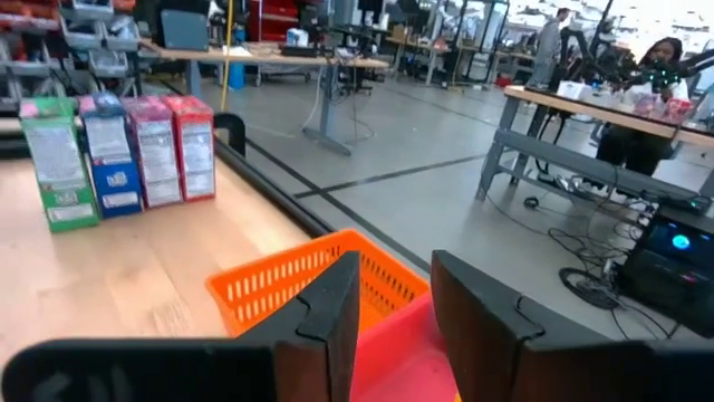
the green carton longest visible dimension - 13.2 cm
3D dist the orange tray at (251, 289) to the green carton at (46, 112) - 26.6 cm
